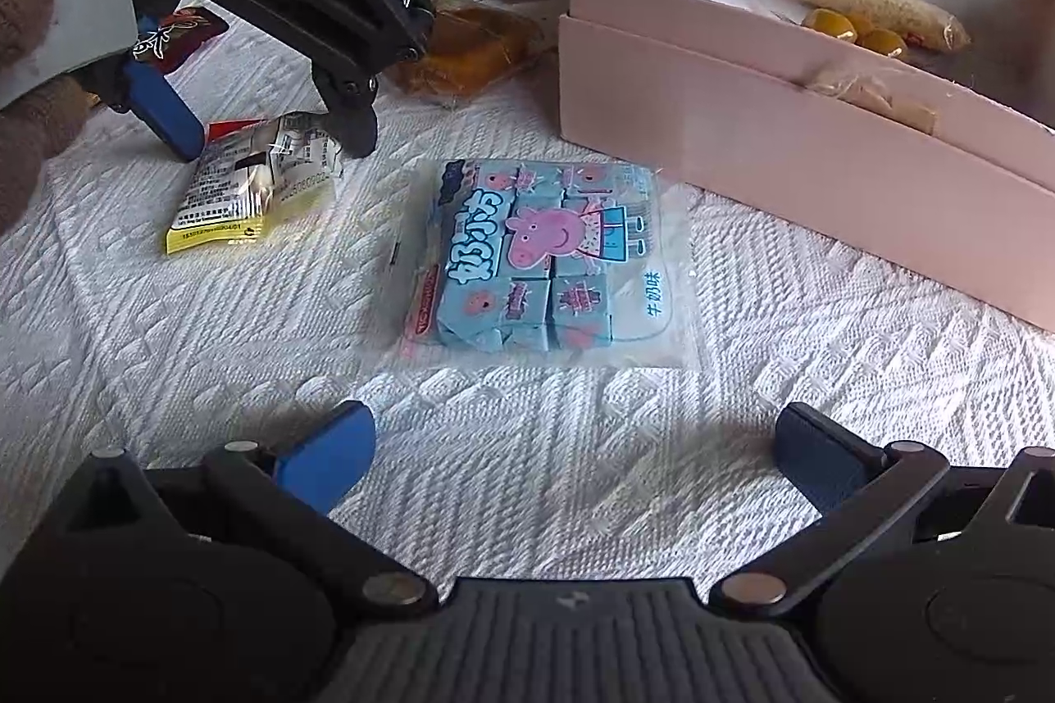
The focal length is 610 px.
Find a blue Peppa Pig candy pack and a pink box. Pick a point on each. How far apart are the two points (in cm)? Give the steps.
Blue Peppa Pig candy pack: pixel (526, 256), depth ≈ 16.8 cm
Pink box: pixel (1027, 194), depth ≈ 14.0 cm
Difference in the image plane ≈ 14.5 cm
Depth difference = 16.8 - 14.0 = 2.8 cm
Straight-line distance = √(difference in the image plane² + depth difference²) = √(14.5² + 2.8²) = 14.8 cm
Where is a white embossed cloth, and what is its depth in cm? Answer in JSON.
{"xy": [89, 342], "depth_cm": 16.3}
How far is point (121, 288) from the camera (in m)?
0.179
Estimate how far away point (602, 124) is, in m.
0.207
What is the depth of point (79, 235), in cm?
19.6
